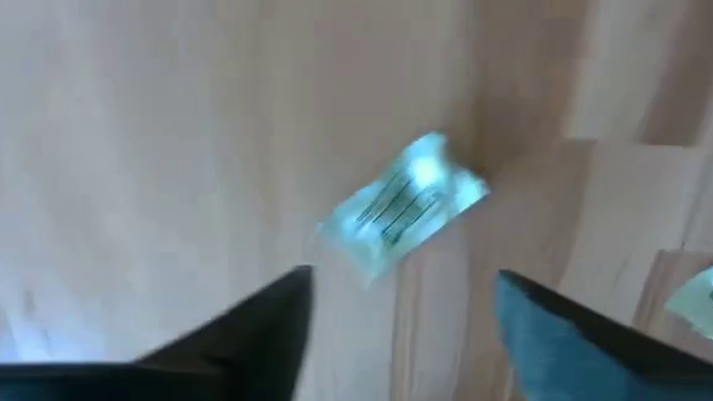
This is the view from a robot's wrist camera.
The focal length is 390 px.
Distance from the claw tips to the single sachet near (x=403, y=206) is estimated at 5.2 cm.
